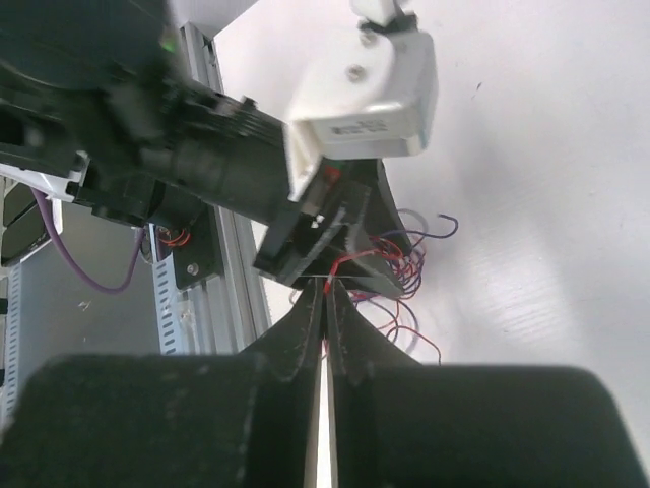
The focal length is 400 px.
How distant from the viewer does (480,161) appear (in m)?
0.337

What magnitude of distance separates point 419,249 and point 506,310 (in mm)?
86

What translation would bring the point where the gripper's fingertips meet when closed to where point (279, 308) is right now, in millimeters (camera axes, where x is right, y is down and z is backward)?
(-46, 43, -258)

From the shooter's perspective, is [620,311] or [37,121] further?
[620,311]

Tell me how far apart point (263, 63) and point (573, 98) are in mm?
354

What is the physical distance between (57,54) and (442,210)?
0.289 metres

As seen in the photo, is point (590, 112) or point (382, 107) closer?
point (382, 107)

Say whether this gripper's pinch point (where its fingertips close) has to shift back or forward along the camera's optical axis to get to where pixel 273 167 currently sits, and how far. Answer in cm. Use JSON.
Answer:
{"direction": "forward", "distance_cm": 4.6}

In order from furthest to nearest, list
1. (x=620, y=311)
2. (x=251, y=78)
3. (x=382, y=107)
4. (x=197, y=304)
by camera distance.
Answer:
(x=251, y=78) > (x=197, y=304) > (x=620, y=311) > (x=382, y=107)

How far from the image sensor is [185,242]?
1.585 ft

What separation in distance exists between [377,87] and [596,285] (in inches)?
9.61

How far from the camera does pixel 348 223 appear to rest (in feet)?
0.574

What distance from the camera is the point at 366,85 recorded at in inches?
5.05

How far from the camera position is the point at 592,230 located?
0.287m

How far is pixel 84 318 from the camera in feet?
1.870

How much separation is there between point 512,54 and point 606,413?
0.390m

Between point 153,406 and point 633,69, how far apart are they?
38.9 centimetres

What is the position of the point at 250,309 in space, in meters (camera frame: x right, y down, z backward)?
(-0.082, 0.065, -0.427)

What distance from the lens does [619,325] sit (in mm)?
267

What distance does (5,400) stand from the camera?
623 millimetres

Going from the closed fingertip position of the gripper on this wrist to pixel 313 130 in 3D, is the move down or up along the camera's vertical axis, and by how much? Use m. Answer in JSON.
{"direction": "up", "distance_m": 0.060}

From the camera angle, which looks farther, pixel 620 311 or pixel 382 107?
pixel 620 311

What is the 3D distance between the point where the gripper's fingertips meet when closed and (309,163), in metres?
0.052

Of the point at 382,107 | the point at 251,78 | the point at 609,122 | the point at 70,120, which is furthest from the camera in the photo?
the point at 251,78

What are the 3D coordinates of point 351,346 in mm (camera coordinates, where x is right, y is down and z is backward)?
(6, 21, -86)

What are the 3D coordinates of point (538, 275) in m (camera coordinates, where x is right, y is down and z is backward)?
(0.160, 0.019, -0.297)

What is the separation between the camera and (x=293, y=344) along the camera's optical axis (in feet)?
0.286
